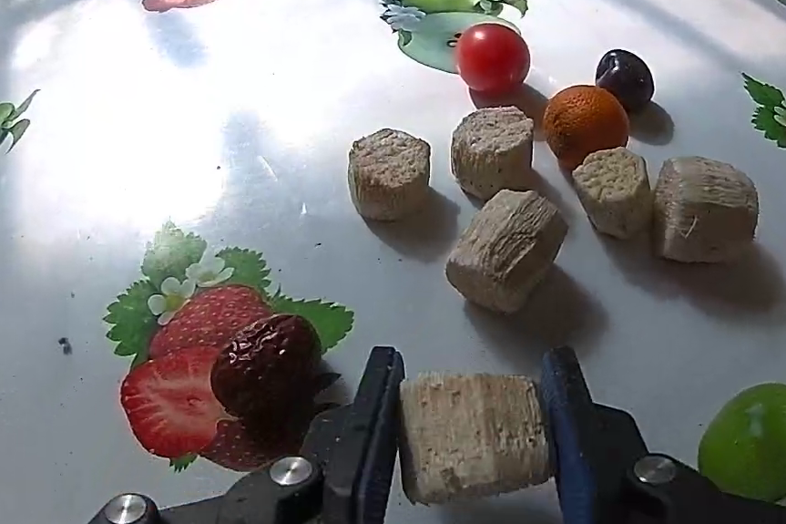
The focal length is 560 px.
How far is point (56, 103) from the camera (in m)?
0.21
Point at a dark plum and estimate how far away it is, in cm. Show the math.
Location: (624, 78)
Opposite edges: (602, 56), (650, 100)
Size in the image = sqrt((650 - 602)**2 + (100 - 56)**2) = 65 px
Real size ~ 2.6 cm
Depth = focal length * real size / size in the image = 560 * 2.6 / 65 = 22.4 cm
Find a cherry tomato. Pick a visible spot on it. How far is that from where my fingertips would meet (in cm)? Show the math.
Where the fingertips would meet: pixel (471, 361), depth ~ 13.1 cm
Cherry tomato: pixel (492, 56), depth ~ 20.2 cm
Forward = object depth - fingertip depth = 20.2 - 13.1 = 7.1 cm
Right of the fingertips ~ 0.7 cm
Down from the fingertips ~ -9.4 cm
Distance = sqrt(forward**2 + right**2 + down**2) = sqrt(7.1**2 + 0.7**2 + (-9.4)**2) = 11.8 cm
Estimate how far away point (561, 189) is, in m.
0.19
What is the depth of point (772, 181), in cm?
19.5
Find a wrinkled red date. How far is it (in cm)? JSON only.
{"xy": [267, 365], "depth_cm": 12.3}
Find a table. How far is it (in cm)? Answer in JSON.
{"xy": [203, 149], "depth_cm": 19.1}
